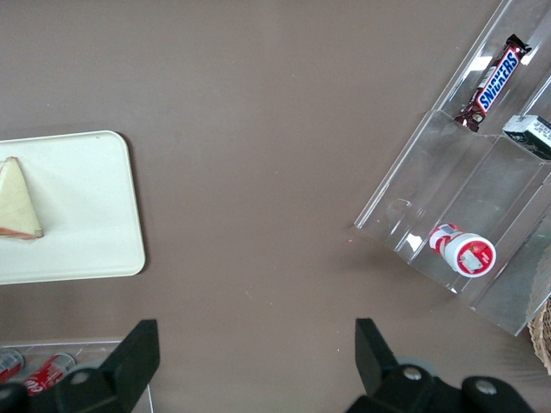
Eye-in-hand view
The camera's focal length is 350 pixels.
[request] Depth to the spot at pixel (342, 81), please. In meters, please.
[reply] about 0.554 m
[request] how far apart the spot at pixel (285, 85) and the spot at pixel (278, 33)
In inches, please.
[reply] about 3.1 in
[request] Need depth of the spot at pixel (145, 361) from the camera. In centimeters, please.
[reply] about 13.1 cm
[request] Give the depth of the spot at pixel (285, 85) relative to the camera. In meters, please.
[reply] about 0.560 m
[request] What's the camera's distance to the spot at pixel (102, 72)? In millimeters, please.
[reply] about 582 mm
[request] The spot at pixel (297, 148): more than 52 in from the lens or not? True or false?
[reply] false
